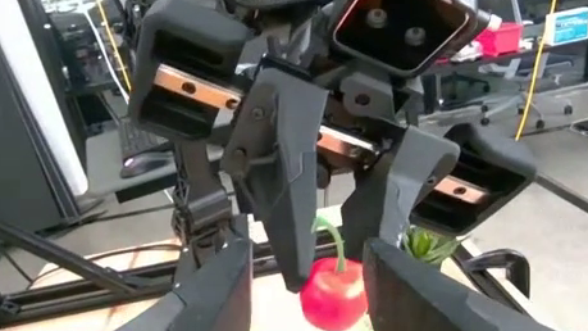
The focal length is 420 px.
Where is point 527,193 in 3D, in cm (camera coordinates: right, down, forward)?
(141.3, 17.0, 258.4)

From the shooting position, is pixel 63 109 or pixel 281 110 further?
pixel 63 109

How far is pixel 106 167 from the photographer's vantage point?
114.8 centimetres

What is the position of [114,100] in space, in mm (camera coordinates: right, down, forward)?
(-1518, -546, 3468)

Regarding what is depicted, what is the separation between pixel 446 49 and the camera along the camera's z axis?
0.186 metres

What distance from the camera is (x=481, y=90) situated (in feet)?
12.869

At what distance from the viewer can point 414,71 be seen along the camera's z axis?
194mm

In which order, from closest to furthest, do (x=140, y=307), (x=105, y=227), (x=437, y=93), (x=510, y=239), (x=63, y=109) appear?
(x=140, y=307)
(x=510, y=239)
(x=105, y=227)
(x=63, y=109)
(x=437, y=93)

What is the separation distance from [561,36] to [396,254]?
110.45 inches

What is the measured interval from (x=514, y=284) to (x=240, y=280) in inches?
23.24

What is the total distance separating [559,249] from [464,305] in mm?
2360

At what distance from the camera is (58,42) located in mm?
3433

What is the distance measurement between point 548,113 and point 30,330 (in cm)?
395.3

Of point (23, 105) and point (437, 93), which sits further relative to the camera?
point (437, 93)

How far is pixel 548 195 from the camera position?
252.3 centimetres

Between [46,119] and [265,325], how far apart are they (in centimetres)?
340.3

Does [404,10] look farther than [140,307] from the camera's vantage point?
No

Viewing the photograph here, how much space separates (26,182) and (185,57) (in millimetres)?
3393

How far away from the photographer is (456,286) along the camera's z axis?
0.251 feet

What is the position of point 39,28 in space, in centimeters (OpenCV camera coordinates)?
(-207.7, -111.0, 331.8)

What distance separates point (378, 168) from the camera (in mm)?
193

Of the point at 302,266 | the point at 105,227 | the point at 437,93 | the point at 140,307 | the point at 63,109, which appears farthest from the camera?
the point at 437,93

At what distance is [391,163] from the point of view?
0.186 meters
